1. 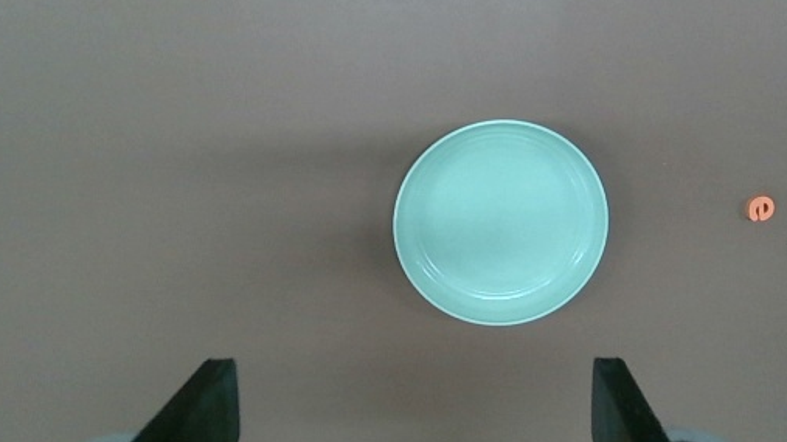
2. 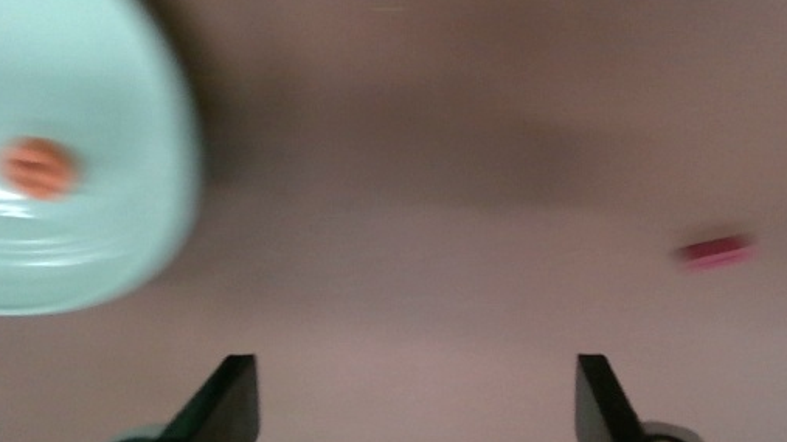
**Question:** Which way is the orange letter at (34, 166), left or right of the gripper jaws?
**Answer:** Left

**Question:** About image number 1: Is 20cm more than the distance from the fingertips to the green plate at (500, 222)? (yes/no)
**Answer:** No

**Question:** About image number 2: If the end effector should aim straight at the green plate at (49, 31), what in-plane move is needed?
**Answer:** Left 13.0cm and up 9.7cm

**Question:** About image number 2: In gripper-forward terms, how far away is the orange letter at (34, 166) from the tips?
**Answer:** Roughly 7.4cm

